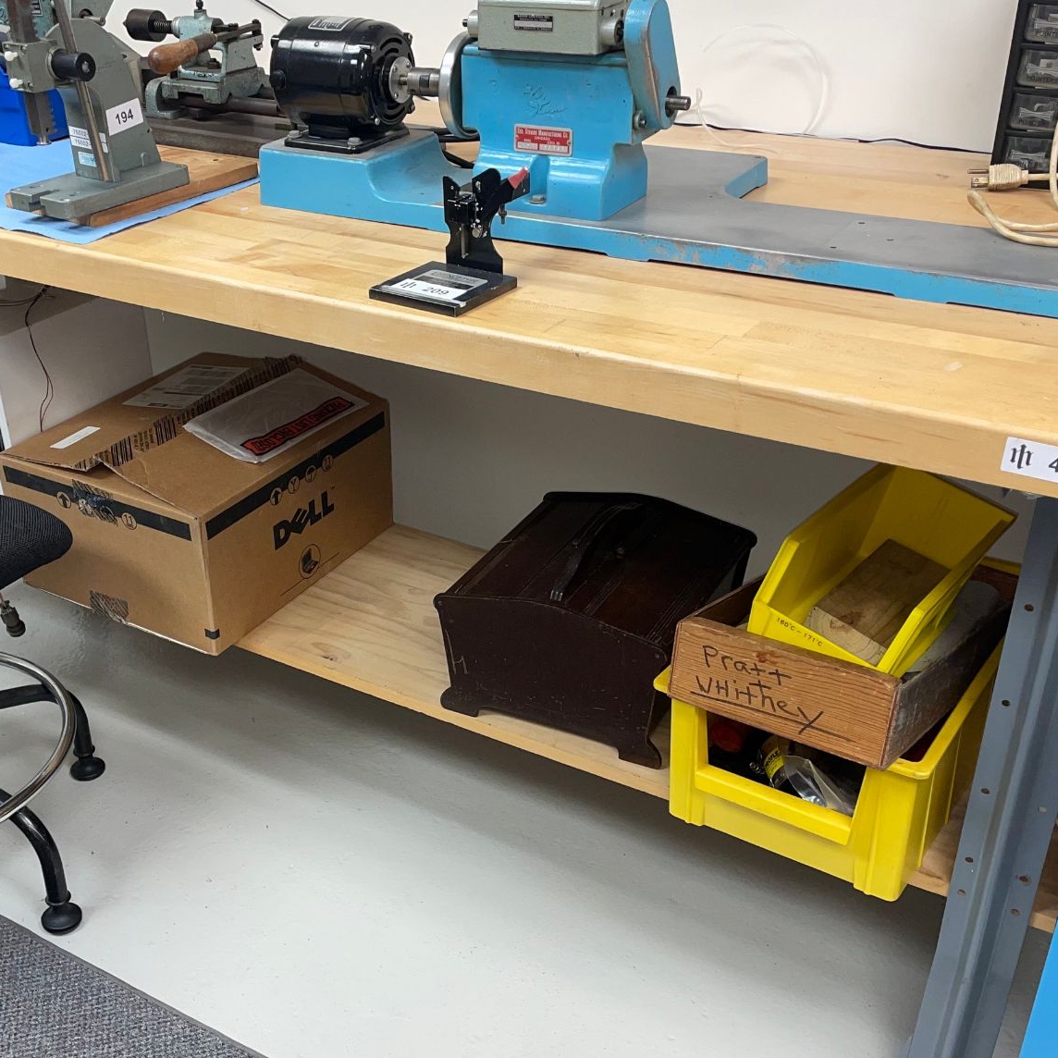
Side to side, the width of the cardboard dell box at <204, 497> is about 0.4 metres.
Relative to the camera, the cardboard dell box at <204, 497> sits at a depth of 2.3 metres.
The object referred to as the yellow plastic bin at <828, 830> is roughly 0.3 metres long.
